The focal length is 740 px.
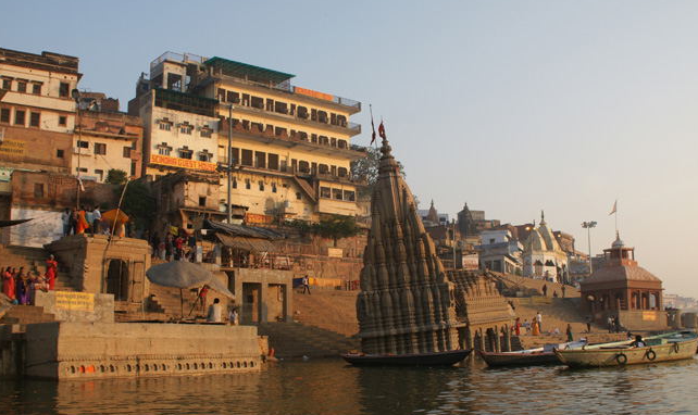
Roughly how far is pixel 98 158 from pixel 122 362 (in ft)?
124

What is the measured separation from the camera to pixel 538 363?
3000cm

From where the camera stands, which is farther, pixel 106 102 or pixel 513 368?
pixel 106 102

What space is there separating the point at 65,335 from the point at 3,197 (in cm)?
3173

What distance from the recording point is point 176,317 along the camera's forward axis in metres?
29.0

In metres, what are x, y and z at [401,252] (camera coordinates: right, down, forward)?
(2.34, 2.01, 32.92)

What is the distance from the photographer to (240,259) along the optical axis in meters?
43.4

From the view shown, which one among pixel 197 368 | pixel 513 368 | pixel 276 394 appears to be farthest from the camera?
pixel 513 368

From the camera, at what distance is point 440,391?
1951 cm

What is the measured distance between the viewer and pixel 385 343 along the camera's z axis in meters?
32.2

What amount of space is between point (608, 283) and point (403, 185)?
38.4 meters

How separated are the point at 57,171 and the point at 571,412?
44.7m

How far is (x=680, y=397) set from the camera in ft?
59.9

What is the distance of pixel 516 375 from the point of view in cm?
2538

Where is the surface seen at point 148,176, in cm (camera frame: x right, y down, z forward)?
(-1513, -234, 5561)

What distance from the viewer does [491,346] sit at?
38.6 m

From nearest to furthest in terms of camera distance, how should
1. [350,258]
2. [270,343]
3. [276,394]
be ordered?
[276,394]
[270,343]
[350,258]

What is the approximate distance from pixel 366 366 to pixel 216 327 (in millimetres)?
8772

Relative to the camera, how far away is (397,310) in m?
32.2

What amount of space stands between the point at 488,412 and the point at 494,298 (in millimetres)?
23535

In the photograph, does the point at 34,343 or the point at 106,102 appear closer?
the point at 34,343

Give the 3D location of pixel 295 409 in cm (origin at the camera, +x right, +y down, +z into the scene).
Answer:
(-109, 410, 1498)
